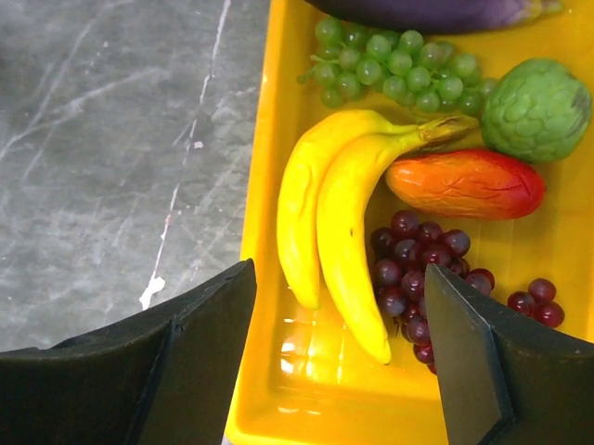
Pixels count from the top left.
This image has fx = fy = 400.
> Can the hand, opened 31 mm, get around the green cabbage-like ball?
No.
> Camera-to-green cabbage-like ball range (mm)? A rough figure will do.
259 mm.
